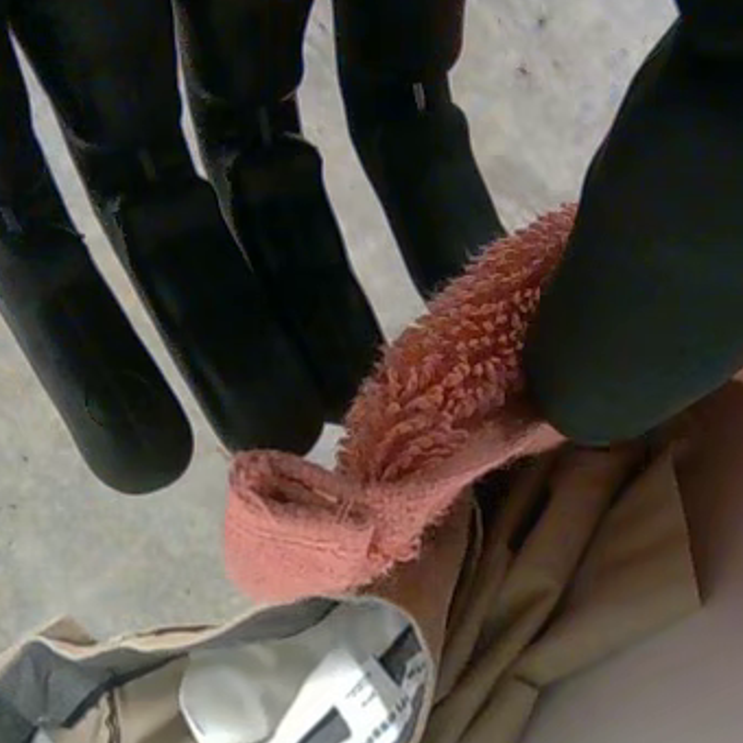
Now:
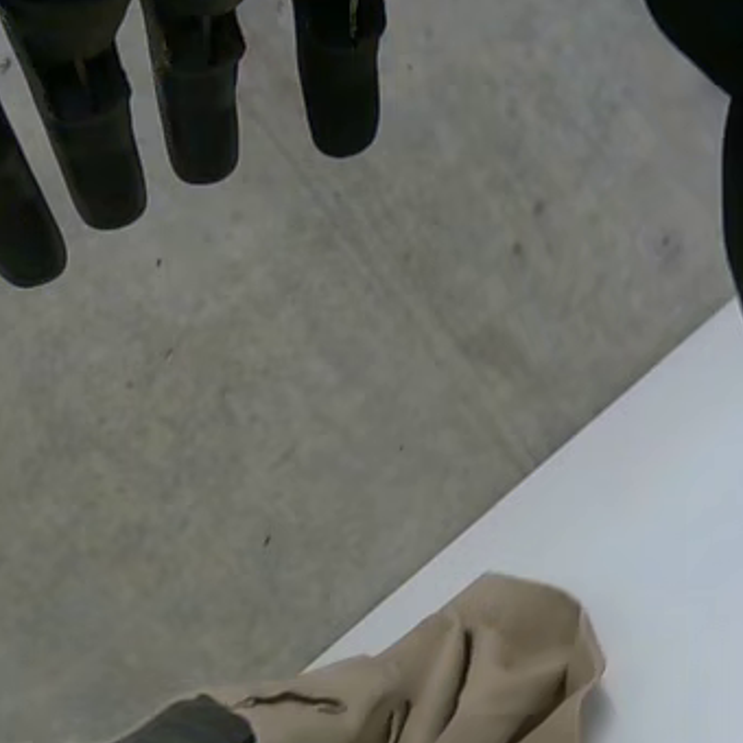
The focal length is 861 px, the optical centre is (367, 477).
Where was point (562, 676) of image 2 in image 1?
[644, 451]
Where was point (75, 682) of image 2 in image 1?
[120, 578]
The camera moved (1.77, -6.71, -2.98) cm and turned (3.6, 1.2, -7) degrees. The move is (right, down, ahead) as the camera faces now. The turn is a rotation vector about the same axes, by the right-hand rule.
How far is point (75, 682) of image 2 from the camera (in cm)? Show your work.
Match in image 1: (120, 578)
Lens distortion: small
With the camera's turn undone = (120, 578) rotated by (-3.6, -1.2, 7) degrees = (84, 601)
Shift in y = 601 − 682 = -81 px
Pixels from centre = 601 − 477 = 124 px
Depth = (focal length × move down − pixels from centre × move ahead) ÷ shift = (861 × (-6.71) − 124 × (-2.98)) ÷ (-81) = (-5777.31 − (-369.52)) ÷ (-81) = -5407.79 ÷ (-81) = 66.8 cm
